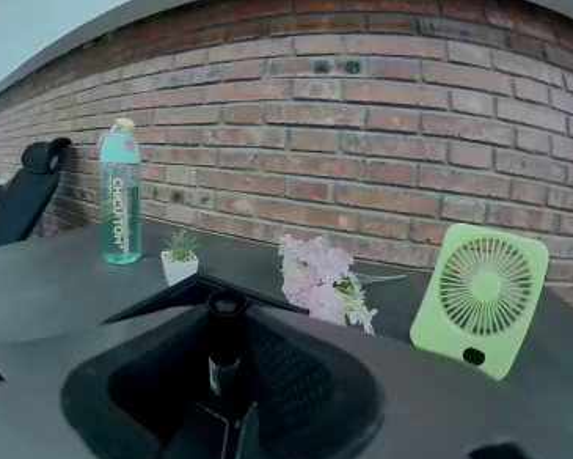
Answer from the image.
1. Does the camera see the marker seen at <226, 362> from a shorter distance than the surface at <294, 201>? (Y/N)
Y
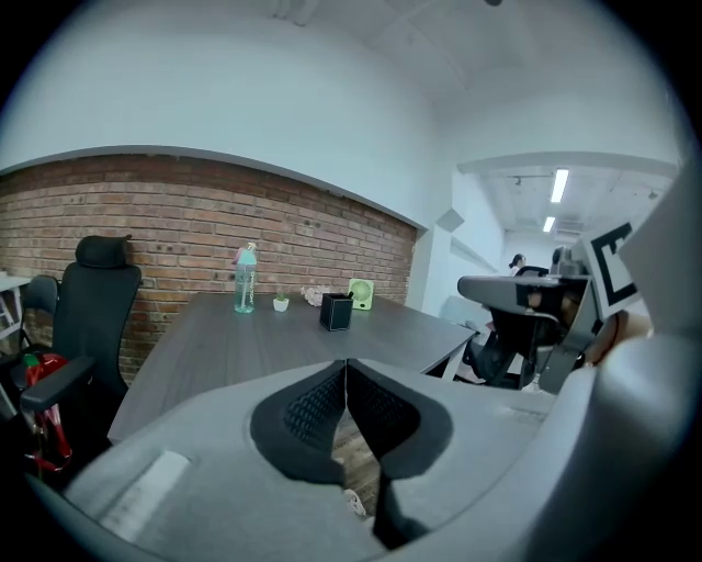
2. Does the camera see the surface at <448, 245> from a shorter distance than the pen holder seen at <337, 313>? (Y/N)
N
